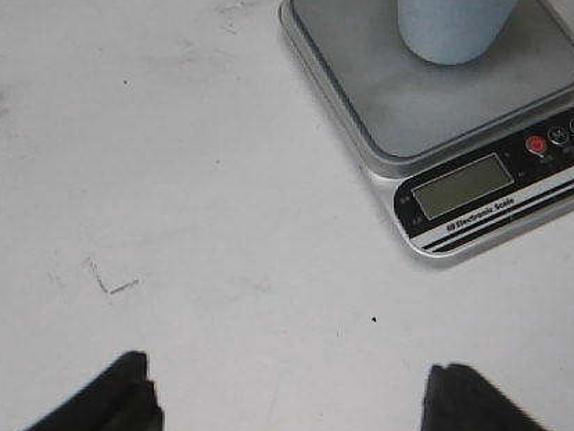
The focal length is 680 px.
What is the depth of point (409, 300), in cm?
37.7
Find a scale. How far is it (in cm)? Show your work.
Position in the image: (508, 185)
Edge pixels: (353, 141), (562, 23)
Span in pixels = √((562 − 353)² + (141 − 23)²) = 240 px
Physical span ≈ 14.5 cm
Distance from the camera = focal length × physical span ÷ span in pixels = 680 × 14.5 ÷ 240 = 41.1 cm
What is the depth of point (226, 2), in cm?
46.4
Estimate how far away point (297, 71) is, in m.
0.440
